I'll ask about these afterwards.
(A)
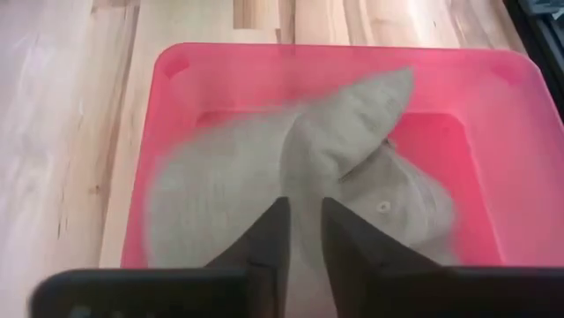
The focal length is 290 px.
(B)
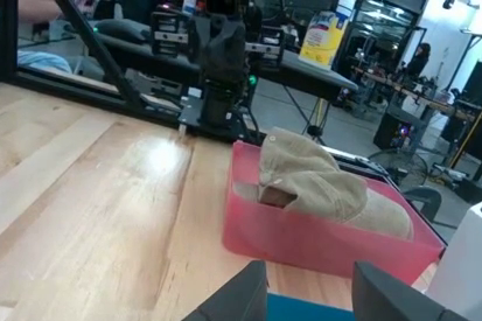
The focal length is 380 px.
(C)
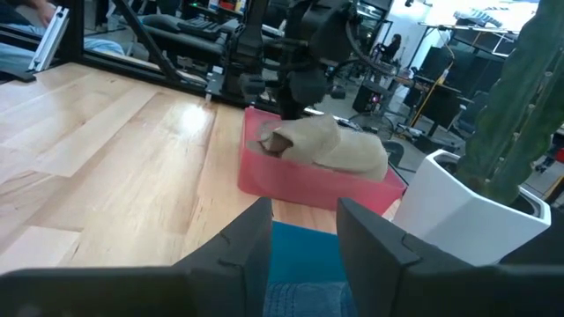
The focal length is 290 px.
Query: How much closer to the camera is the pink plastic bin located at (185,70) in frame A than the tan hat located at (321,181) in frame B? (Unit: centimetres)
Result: 22.2 centimetres
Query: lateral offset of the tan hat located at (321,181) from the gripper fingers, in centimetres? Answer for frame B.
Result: right: 3.6 centimetres
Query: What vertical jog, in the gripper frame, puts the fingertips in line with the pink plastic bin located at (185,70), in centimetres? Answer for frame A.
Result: up: 4.4 centimetres
